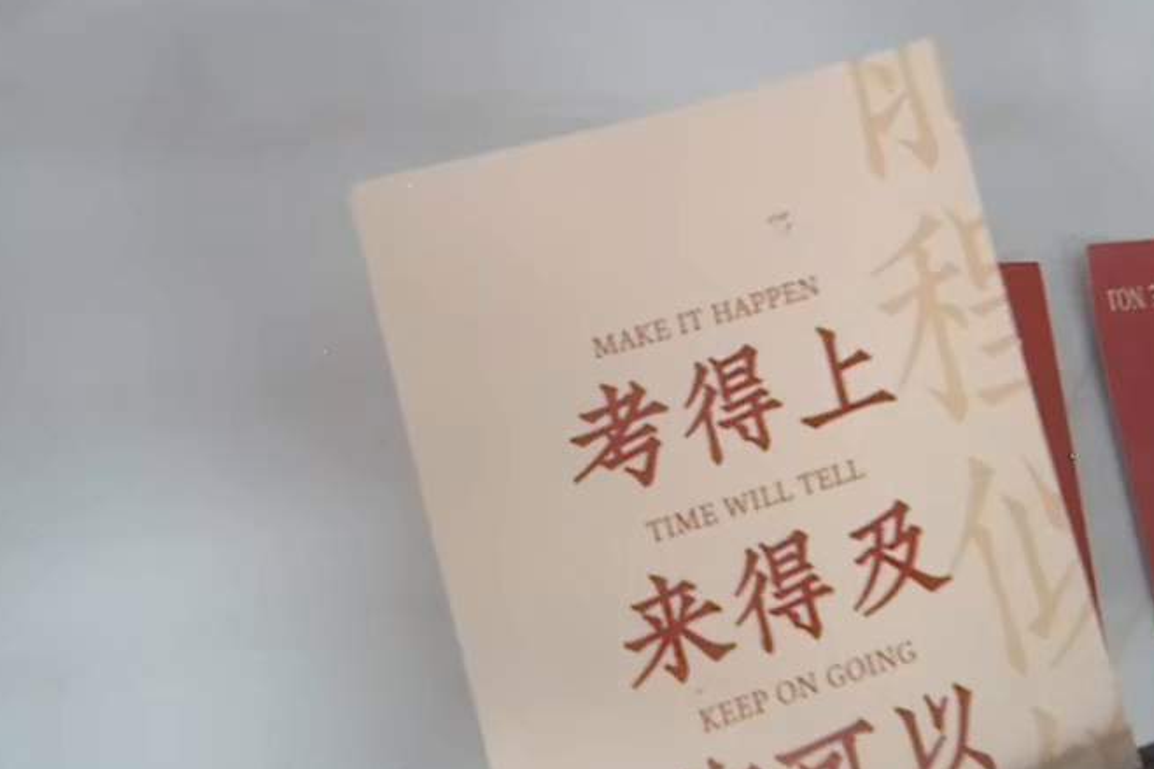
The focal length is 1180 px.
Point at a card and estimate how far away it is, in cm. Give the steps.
Pixel: (748, 517)
Endpoints: (481, 718), (1079, 569)
Span in pixels = sqrt((1079 - 481)^2 + (718 - 569)^2) = 616 px
Actual span: about 9.0 cm
Depth = focal length * actual span / span in pixels = 1180 * 9.0 / 616 = 17.2 cm
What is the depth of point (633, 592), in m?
0.16
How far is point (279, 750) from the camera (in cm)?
20.1
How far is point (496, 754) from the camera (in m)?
0.16
